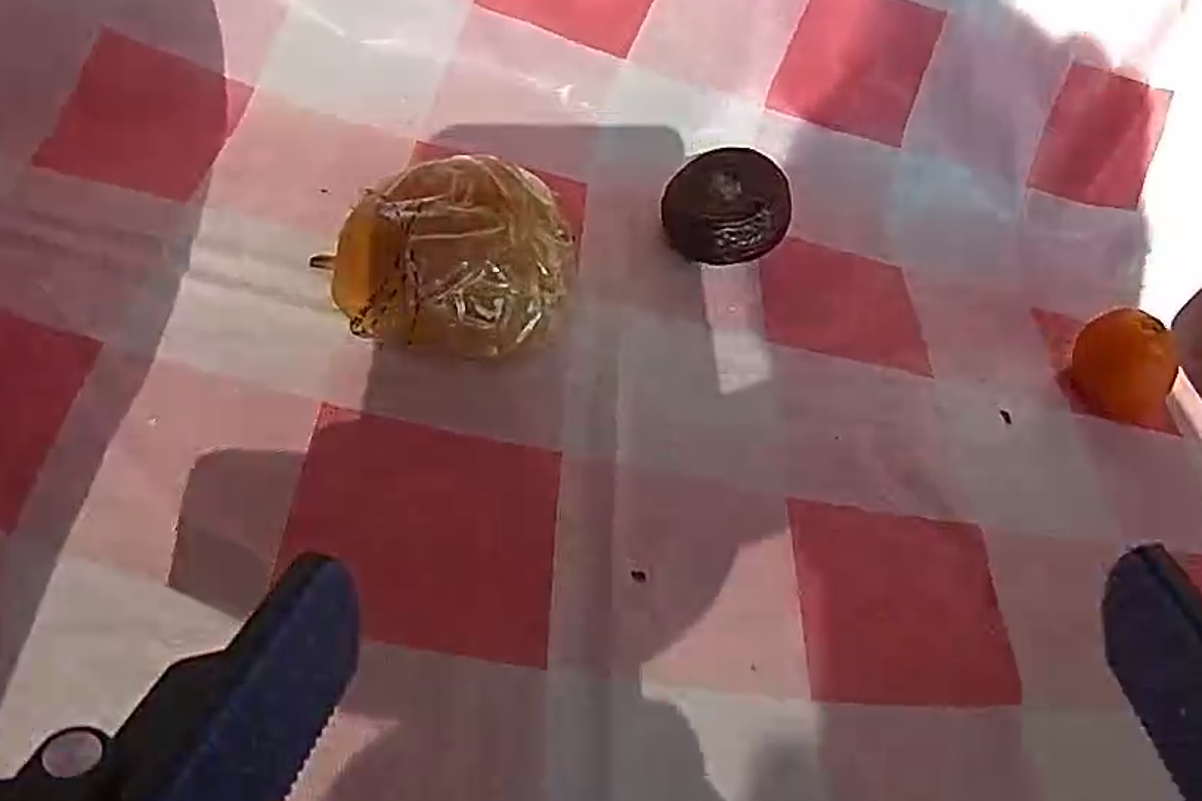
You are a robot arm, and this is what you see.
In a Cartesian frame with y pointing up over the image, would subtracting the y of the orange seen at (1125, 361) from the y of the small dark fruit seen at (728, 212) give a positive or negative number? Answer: Positive.
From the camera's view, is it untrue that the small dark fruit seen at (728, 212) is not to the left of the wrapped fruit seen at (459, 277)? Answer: No.
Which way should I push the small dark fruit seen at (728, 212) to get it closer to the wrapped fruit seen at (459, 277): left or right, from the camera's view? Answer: Left.
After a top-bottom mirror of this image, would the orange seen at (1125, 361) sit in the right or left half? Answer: Right.
